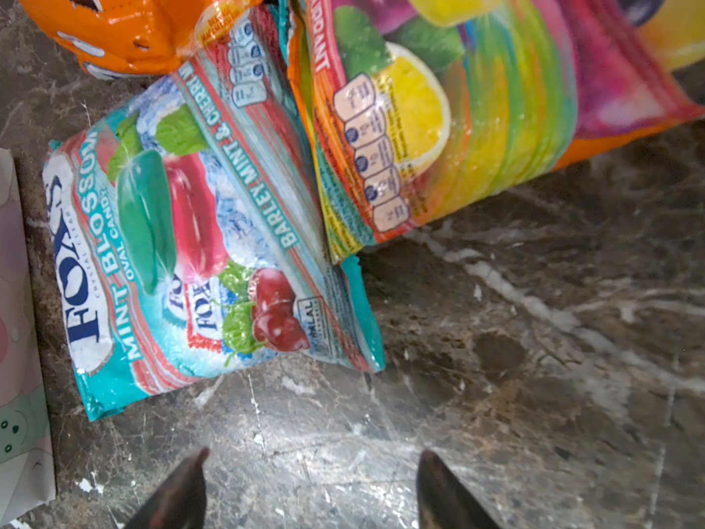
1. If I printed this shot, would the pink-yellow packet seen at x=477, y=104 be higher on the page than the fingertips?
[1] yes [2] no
[1] yes
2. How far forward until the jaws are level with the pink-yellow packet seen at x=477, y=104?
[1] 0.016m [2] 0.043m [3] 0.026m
[3] 0.026m
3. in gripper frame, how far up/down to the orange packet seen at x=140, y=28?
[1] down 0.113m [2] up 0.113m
[2] up 0.113m
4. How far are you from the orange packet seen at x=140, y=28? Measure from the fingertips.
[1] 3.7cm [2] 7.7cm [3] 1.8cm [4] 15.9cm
[4] 15.9cm
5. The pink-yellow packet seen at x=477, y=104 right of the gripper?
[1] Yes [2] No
[1] Yes
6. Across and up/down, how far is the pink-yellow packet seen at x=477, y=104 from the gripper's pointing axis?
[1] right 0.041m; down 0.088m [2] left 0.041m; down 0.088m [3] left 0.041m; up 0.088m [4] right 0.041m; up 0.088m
[4] right 0.041m; up 0.088m
